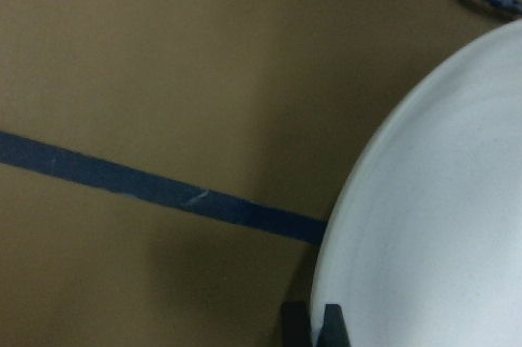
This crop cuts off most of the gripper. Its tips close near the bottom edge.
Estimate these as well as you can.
Input: For the hand to aim right at the plate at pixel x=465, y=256, up or down according to its camera? Tell me briefly.
Output: The answer is up.
Input: Operator question: is the plate on the right of the gripper?
Output: yes
Input: Along the approach direction, how far is the plate past the fingertips? Tell me briefly.
Output: 0.046 m in the pointing direction.
